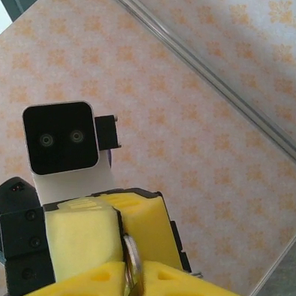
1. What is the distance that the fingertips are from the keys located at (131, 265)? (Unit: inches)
0.2 inches.
